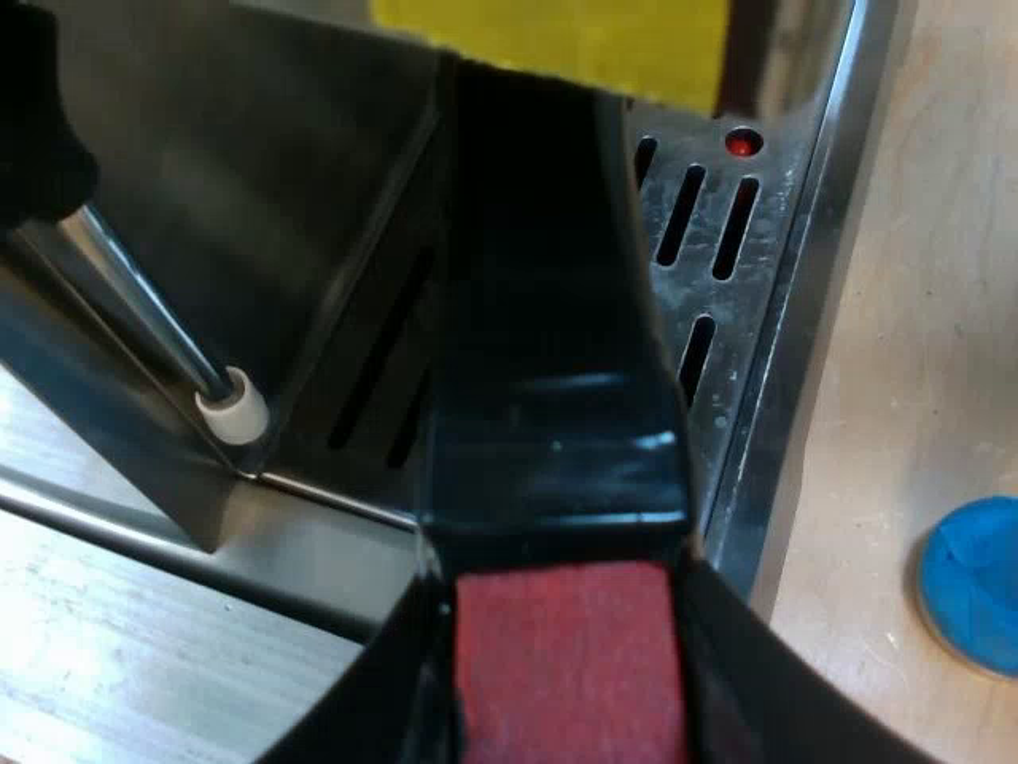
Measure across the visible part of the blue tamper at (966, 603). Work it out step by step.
True size ≈ 4.2 cm
Edge pixels: (966, 505), (966, 659)
Apparent size = 659 − 505 = 154 px
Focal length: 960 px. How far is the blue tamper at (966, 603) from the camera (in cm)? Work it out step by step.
Depth = focal length × true size / apparent size = 960 × 4.2 / 154 = 26.2 cm
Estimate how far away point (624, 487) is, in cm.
9.1
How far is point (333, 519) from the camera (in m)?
0.236
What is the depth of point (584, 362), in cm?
9.9
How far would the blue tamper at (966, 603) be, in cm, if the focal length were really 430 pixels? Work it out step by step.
Depth = focal length × true size / apparent size = 430 × 4.2 / 154 = 11.7 cm
